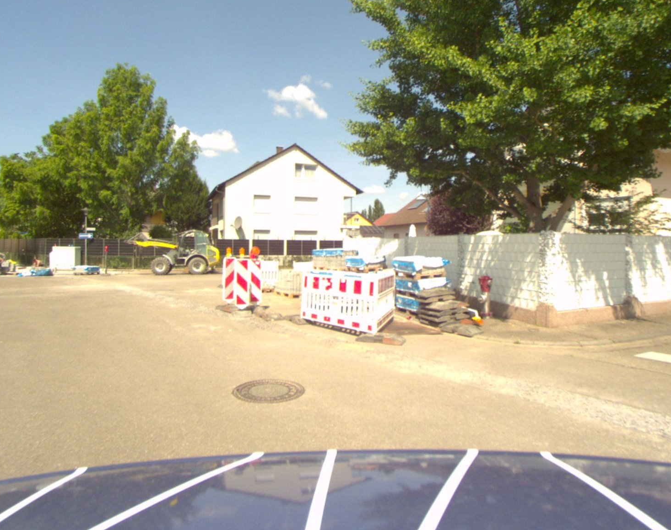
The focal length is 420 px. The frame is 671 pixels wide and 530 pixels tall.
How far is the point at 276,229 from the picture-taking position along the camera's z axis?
1310 inches

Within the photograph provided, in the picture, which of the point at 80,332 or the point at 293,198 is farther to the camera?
the point at 293,198

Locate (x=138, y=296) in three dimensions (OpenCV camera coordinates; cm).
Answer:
(-636, 101, 1349)

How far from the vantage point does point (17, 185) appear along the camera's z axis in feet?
86.9

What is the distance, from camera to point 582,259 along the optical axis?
8.92 meters

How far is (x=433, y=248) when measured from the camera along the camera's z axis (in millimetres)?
12348

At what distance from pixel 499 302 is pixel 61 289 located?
14.9 m

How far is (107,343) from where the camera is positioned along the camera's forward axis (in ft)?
23.1

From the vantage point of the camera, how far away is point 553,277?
8513 millimetres

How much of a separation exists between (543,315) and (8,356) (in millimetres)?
9241

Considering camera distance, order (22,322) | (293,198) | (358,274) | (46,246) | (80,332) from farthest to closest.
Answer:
(293,198) > (46,246) > (358,274) > (22,322) > (80,332)

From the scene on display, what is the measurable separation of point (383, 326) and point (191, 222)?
38.1 meters

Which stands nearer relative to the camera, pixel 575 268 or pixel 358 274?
pixel 575 268

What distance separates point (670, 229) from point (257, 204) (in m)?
25.7

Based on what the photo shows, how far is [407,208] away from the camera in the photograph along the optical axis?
50.1 m

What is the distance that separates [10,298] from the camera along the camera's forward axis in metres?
12.4

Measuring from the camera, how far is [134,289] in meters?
15.2

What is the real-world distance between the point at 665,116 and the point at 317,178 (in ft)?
91.6

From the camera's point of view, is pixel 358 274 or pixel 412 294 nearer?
pixel 412 294

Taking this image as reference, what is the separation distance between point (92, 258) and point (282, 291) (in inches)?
797

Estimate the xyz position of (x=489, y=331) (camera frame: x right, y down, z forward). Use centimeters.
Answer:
(327, 139, 898)

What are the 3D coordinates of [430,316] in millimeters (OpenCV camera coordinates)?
(2040, 1088, 9114)

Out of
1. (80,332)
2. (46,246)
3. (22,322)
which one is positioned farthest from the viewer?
(46,246)
